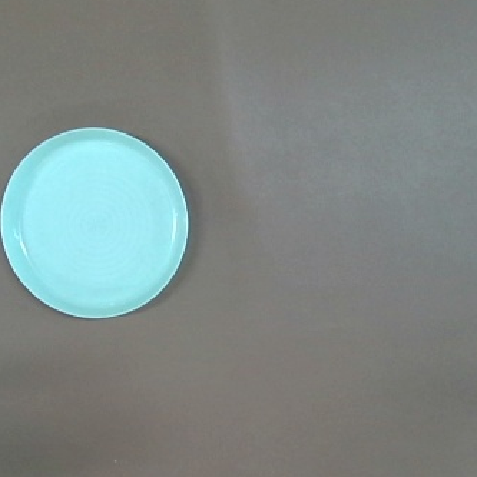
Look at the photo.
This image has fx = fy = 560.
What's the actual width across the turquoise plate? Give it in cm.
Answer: 18.5cm
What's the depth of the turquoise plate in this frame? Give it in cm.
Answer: 55.6cm
